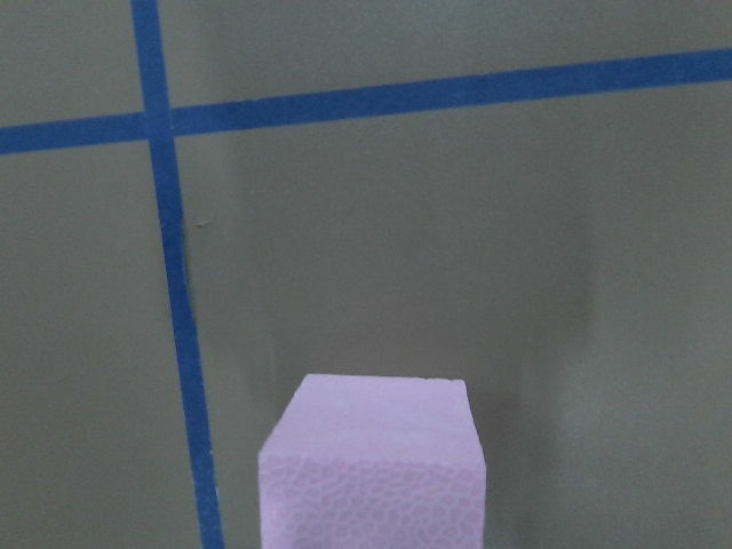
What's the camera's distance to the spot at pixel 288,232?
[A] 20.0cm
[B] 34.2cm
[A]

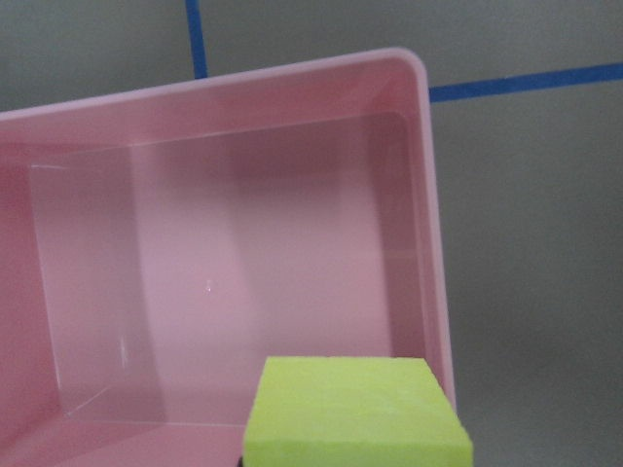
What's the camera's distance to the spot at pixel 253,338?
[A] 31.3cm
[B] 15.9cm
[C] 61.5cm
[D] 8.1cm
[A]

